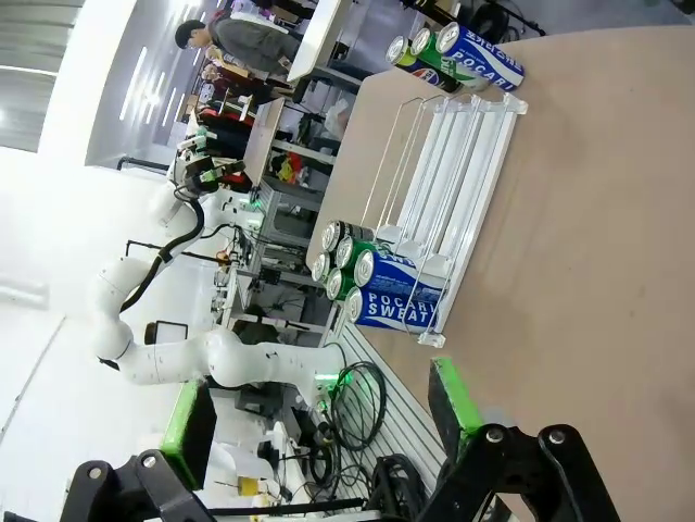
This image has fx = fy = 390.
Compute the depth of point <433, 182> in camera coordinates. (Unit: metres) approx. 0.7 metres
Work out which of the rack at <466, 162> and point <76, 240> is closer to the camera. the rack at <466, 162>
Which is the far one, point <520, 181> or point <11, 223>? point <11, 223>
Say how far point <76, 240> is from the rack at <466, 162>. (Unit: metres) approx. 4.4 metres
